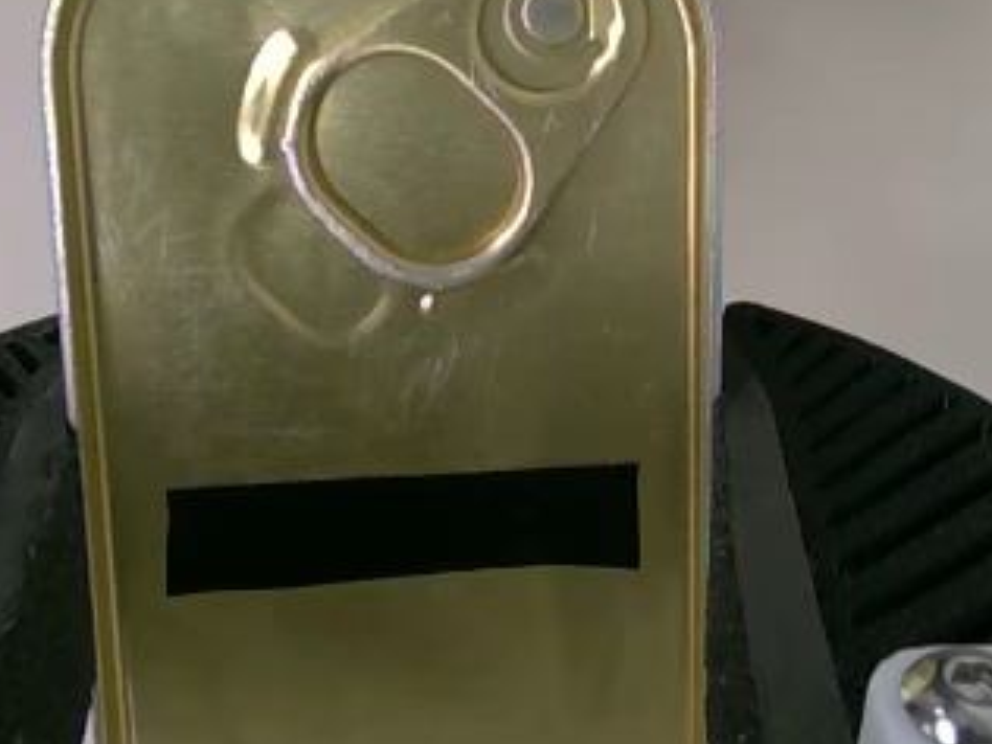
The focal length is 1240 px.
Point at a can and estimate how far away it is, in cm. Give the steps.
Location: (384, 92)
Edge pixels: (75, 409), (712, 394)
Apparent size = √((712 − 75)² + (409 − 394)²) = 637 px
True size ≈ 5.3 cm
Distance from the camera = focal length × true size / apparent size = 1240 × 5.3 / 637 = 10.3 cm
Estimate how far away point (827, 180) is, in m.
0.263
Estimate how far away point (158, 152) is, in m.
0.100
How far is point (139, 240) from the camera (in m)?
0.101
